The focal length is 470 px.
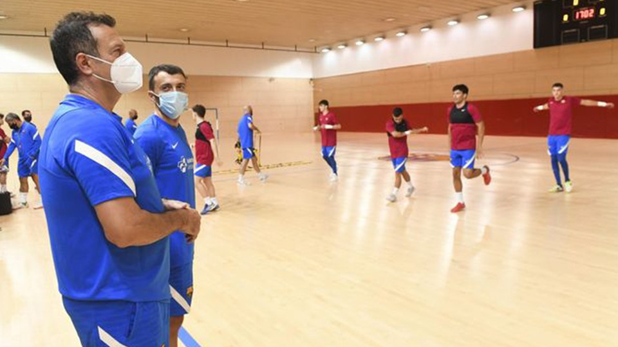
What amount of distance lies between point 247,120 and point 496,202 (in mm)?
5783

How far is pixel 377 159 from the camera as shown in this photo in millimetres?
15328

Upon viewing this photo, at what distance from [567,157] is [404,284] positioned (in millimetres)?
11082

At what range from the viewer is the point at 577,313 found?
12.1 feet

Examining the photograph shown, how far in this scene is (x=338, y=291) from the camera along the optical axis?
14.3ft

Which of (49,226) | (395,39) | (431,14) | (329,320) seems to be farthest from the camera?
(395,39)

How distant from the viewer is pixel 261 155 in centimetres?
1775

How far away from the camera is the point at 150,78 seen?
10.5 ft

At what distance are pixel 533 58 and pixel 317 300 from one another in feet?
64.2

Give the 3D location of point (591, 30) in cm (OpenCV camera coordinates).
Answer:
(1079, -546, 1808)

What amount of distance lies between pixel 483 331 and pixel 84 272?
9.46ft

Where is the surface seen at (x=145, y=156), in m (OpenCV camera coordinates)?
(-0.59, -0.06, 1.72)

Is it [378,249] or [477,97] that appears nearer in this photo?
[378,249]

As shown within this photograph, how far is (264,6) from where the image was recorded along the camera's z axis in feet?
63.1

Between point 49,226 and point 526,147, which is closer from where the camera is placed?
point 49,226

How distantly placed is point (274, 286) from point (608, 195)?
668 centimetres

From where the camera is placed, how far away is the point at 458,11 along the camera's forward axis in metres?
21.7

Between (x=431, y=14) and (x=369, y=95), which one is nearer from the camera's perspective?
(x=431, y=14)

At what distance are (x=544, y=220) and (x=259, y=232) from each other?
13.4ft

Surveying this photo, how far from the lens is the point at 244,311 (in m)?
4.00

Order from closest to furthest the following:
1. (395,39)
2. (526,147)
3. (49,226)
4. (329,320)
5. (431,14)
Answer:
(49,226) → (329,320) → (526,147) → (431,14) → (395,39)

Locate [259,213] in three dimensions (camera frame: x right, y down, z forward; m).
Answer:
(-0.84, 0.68, 8.12)

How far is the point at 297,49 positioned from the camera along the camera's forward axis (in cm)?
3152
